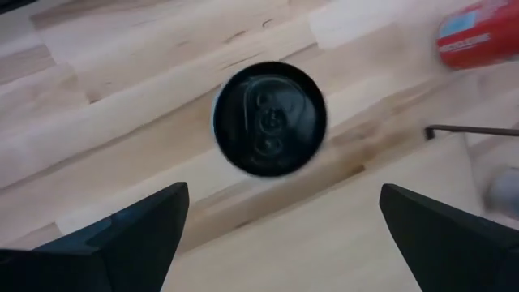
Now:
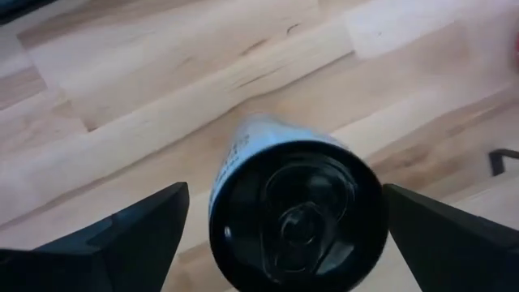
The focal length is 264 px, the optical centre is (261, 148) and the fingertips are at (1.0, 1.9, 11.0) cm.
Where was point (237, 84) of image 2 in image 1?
[222, 66]
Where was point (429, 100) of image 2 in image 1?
[376, 85]
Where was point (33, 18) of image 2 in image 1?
[46, 3]
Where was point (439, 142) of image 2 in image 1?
[386, 119]
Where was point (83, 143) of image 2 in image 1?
[85, 113]
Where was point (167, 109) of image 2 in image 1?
[162, 85]
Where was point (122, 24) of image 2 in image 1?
[126, 12]
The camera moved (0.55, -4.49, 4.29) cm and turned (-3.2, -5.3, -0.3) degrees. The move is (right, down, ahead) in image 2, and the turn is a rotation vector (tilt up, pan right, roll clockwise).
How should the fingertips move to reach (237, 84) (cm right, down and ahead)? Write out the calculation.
In image 1: (222, 66)
Lens distortion: small
Corrected for the turn = (222, 66) rotated by (3.2, 5.3, 0.3) degrees = (247, 50)
Shift in y = 50 - 84 = -34 px
Pixels from centre = 50 - 148 = -98 px
Depth = (focal length × move down - pixels from centre × move ahead) / shift = (264 × (-4.49) - (-98) × 4.29) / (-34) = (-1185.36 - (-420.42)) / (-34) = -764.94 / (-34) = 22.5 cm
Right of the camera = (x - centre x) × depth / focal length = (237 - 261) × 22.5 / 264 = -2.0 cm
Down from the camera = (y - centre y) × depth / focal length = (84 - 148) × 22.5 / 264 = -5.5 cm
Offset = (right, down, depth) - fingertips = (-2.0, -5.5, 22.5) - (1.0, 1.9, 11.0) = (-3.0, -7.4, 11.5) cm
Between the fingers? no
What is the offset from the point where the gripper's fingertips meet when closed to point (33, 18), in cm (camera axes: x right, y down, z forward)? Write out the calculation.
In image 1: (46, 3)
Lens distortion: small
Corrected for the turn = (46, 3) rotated by (3.2, 5.3, 0.3) degrees = (79, -7)
Shift in x = 79 - 33 = 46 px
Pixels from centre = 79 - 261 = -182 px
Depth = (focal length × move right - pixels from centre × move ahead) / shift = (264 × 0.55 - (-182) × 4.29) / 46 = (145.2 - (-780.78)) / 46 = 925.98 / 46 = 20.1 cm
Right of the camera ≈ -17.6 cm
Down from the camera ≈ -10.1 cm
Offset = (right, down, depth) - fingertips = (-17.6, -10.1, 20.1) - (1.0, 1.9, 11.0) = (-18.6, -12.0, 9.1) cm
Between the fingers? no
